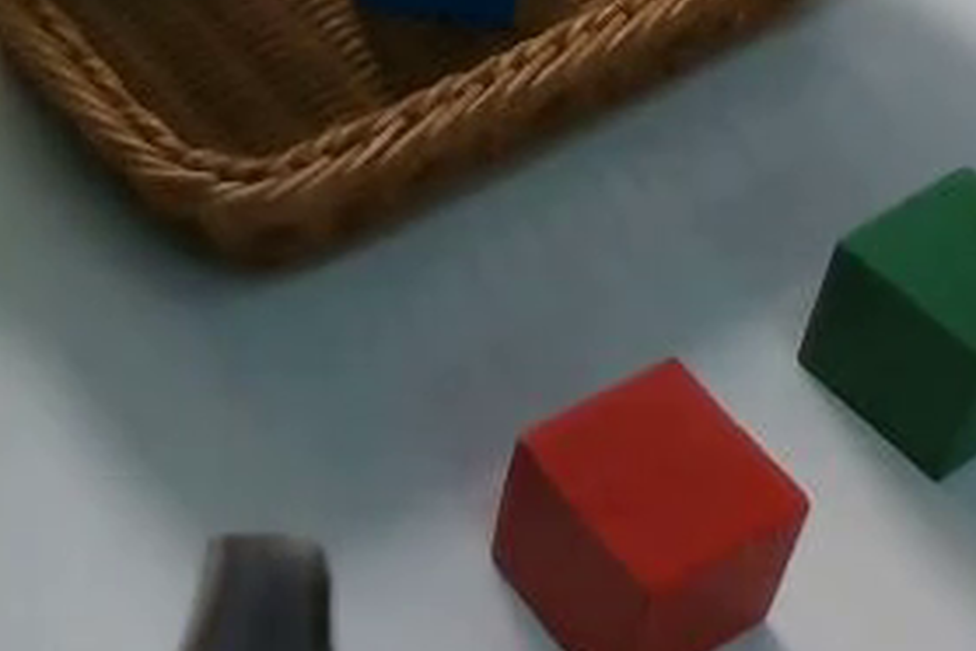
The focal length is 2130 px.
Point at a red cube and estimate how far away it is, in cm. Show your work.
Pixel: (648, 519)
Edge pixels: (555, 418), (736, 633)
Size in pixels = sqrt((736 - 555)**2 + (633 - 418)**2) = 281 px
True size ~ 6.7 cm
Depth = focal length * true size / size in pixels = 2130 * 6.7 / 281 = 50.8 cm
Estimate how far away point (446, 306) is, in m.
0.591
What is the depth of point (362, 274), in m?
0.598
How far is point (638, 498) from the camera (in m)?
0.488
